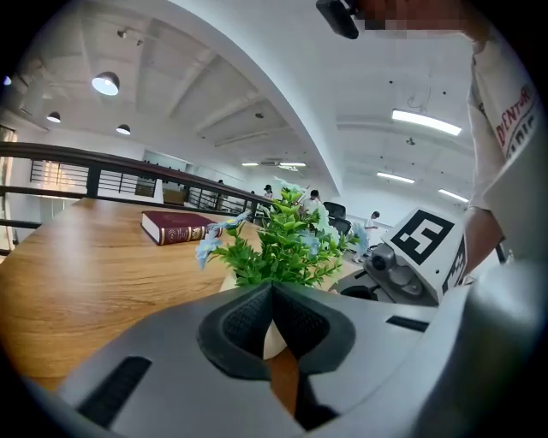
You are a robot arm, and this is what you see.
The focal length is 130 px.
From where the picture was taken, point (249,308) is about 0.08 m away.
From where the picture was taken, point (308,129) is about 1.59 m away.
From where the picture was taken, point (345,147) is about 3.29 m away.
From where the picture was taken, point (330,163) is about 2.72 m away.
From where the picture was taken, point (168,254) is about 0.23 m away.
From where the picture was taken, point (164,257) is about 0.22 m away.
